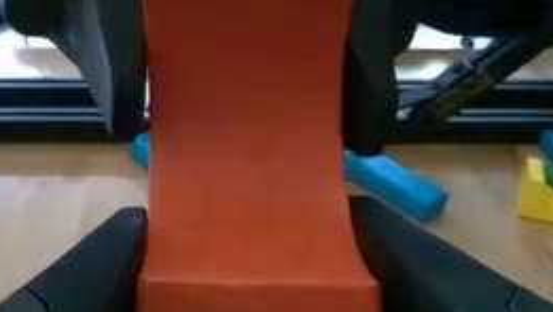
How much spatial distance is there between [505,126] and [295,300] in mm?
516

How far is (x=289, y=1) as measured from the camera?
95 mm

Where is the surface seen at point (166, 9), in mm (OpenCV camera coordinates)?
(-16, -20, 94)

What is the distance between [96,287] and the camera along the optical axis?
0.071m

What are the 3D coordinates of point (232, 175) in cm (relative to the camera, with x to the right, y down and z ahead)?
(-0.7, 0.3, 10.0)

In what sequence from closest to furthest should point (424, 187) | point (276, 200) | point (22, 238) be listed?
point (276, 200)
point (22, 238)
point (424, 187)

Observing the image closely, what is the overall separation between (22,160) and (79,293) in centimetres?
45.0

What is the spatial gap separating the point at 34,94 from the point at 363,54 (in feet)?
1.572

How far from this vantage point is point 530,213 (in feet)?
1.622

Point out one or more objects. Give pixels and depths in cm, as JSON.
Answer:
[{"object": "block", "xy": [248, 130], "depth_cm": 10.1}]

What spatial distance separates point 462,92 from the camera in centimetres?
54.4

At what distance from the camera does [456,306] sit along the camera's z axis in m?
0.073

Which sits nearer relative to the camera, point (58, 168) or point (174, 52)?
point (174, 52)

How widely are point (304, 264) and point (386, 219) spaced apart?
0.055ft

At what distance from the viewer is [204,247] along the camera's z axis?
90mm

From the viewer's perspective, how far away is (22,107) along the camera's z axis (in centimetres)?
54.2

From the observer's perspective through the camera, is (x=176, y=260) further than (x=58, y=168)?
No

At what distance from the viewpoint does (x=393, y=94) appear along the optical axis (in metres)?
0.110
